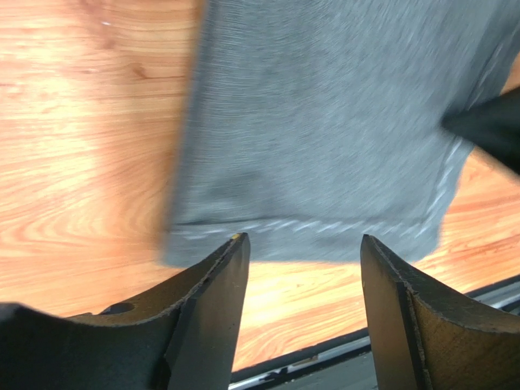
the cloth at pixel x=322, y=160 sideways distance from gripper = right: 0.011m
depth of the cloth at pixel x=322, y=160 = 0.266m
